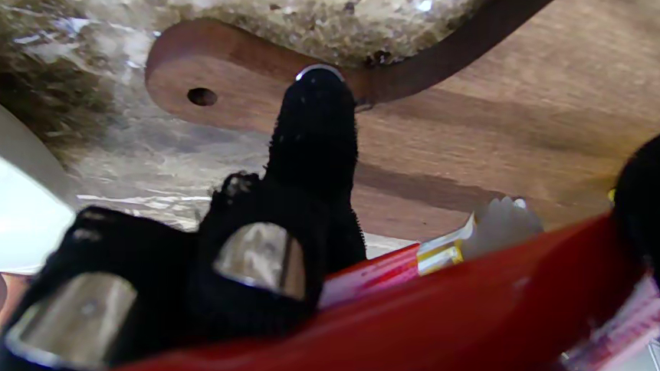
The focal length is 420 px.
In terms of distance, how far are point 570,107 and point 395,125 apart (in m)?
0.060

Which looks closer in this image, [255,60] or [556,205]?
[255,60]

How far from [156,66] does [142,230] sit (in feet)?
0.250

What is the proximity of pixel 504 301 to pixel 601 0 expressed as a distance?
0.086 meters

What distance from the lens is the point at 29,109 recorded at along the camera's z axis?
16.1cm

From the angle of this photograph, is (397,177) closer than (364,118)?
No

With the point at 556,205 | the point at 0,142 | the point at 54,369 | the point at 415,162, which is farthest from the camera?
the point at 556,205

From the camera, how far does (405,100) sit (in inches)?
5.67

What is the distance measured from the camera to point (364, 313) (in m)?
0.066

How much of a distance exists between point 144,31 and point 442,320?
121 millimetres

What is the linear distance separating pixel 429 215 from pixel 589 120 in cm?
10.1

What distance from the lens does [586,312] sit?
0.252ft

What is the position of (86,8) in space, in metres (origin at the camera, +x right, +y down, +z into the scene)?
(-0.074, -0.054, 0.118)

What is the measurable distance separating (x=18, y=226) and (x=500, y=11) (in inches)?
10.47

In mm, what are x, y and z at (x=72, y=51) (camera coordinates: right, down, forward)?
(-88, -46, 134)

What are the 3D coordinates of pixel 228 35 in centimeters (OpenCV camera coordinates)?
(-3.1, -4.6, 12.3)

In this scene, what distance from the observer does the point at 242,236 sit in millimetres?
63

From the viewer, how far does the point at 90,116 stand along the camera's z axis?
16.7 cm

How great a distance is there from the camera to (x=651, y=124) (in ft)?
0.542

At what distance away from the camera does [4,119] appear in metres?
0.132

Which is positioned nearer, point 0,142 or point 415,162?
point 0,142

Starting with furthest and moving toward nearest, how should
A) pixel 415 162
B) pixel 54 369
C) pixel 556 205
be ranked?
pixel 556 205
pixel 415 162
pixel 54 369

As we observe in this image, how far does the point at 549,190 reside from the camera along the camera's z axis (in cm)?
22.0
